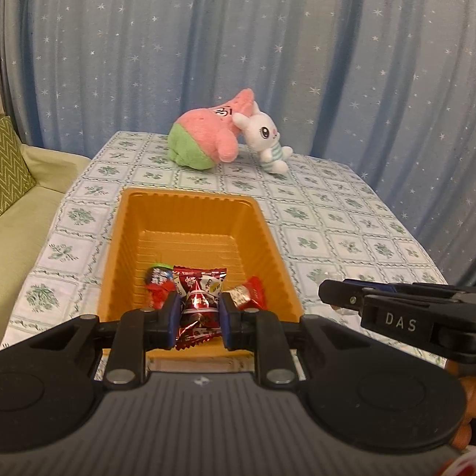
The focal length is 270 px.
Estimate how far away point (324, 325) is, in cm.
8.6
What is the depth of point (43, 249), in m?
0.369
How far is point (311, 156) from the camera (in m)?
0.905
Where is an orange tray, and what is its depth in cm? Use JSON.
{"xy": [174, 227], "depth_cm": 44.1}
